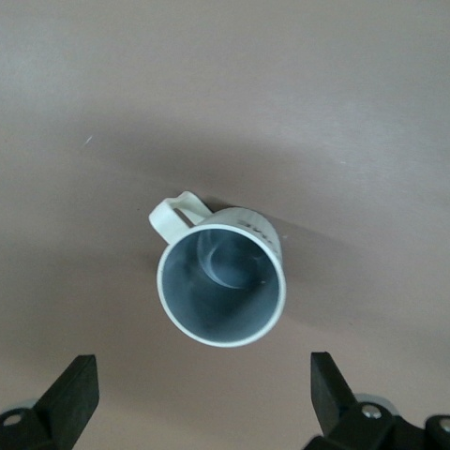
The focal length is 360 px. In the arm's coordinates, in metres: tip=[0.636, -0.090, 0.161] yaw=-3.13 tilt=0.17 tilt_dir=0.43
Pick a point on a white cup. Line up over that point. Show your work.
White cup: at (221, 278)
Spot straight below the gripper: (243, 260)
Error right in the picture ~ -0.020 m
Error up in the picture ~ -0.019 m
Picture right, in the arm's axes = (cos(yaw), sin(yaw)) = (cos(-3.13), sin(-3.13)) = (-1.000, -0.012)
Picture up, in the arm's axes = (-sin(yaw), cos(yaw)) = (0.012, -1.000)
Move = error right * picture right + error up * picture up = -0.020 * (-1.000, -0.012) + (-0.019) * (0.012, -1.000) = (0.020, 0.019) m
New position = tip + move = (0.636, -0.090) + (0.020, 0.019) = (0.656, -0.071) m
Length of the move = sqrt(0.020**2 + 0.019**2) = 0.028 m
Lined up before moving (within 0.02 m)? 0.028 >= 0.02, so no
